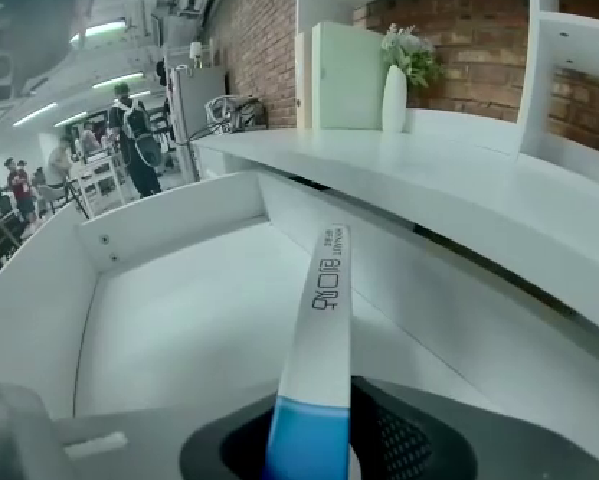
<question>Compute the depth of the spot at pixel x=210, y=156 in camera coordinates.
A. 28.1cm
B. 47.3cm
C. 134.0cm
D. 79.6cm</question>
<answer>B. 47.3cm</answer>
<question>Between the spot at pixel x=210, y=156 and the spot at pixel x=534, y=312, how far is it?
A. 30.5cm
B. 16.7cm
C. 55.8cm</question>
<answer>C. 55.8cm</answer>
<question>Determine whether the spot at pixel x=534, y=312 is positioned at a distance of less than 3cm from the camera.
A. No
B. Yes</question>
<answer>A. No</answer>
